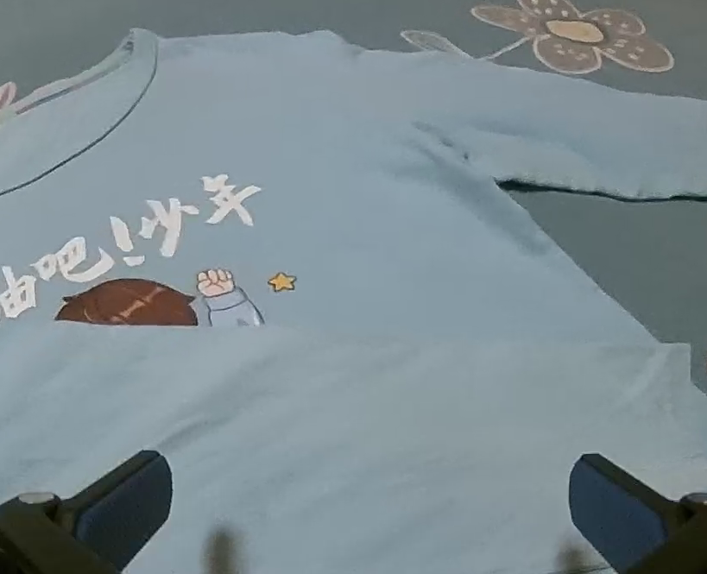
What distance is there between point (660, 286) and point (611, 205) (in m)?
0.056

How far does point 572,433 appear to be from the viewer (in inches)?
8.62

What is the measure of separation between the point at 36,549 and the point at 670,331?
10.22 inches

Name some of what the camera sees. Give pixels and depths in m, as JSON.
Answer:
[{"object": "light blue long-sleeved printed shirt", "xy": [240, 330], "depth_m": 0.235}]

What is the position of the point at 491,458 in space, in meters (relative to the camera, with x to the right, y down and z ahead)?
(0.047, 0.059, 0.211)

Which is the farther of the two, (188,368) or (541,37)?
(541,37)

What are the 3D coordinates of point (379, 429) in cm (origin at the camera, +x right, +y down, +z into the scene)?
(0.9, 4.8, 21.5)

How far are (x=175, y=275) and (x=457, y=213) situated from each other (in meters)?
0.128

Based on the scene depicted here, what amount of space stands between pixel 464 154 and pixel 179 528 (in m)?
0.224

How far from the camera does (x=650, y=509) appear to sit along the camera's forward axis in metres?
0.102

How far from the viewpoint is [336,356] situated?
0.233m

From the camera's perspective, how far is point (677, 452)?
21.7 cm

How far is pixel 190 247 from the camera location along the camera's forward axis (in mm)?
267

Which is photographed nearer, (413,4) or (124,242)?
(124,242)

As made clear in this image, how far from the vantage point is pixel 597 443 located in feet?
0.713

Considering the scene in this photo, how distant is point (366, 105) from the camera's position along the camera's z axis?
34.7 centimetres

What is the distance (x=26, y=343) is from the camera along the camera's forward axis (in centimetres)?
22.5

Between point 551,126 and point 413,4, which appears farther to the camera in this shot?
point 413,4
